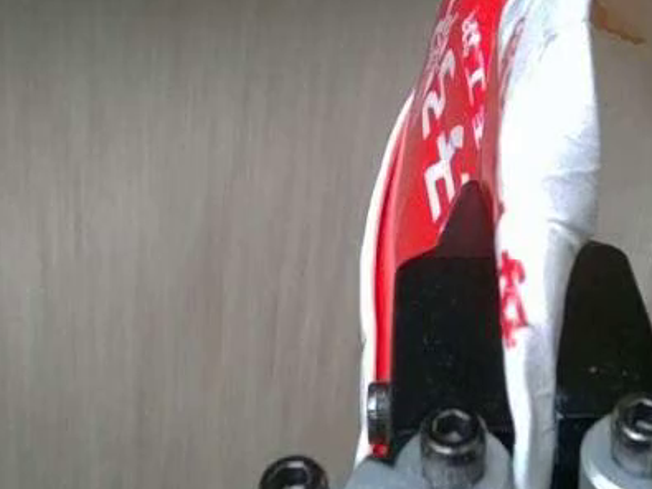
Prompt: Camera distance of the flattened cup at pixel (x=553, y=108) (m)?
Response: 0.117

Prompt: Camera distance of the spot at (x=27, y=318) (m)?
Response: 0.304

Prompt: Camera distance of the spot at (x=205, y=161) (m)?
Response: 0.329

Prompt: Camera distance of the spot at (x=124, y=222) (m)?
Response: 0.319

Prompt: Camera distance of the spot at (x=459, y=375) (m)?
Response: 0.103

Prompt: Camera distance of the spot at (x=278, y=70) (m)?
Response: 0.347

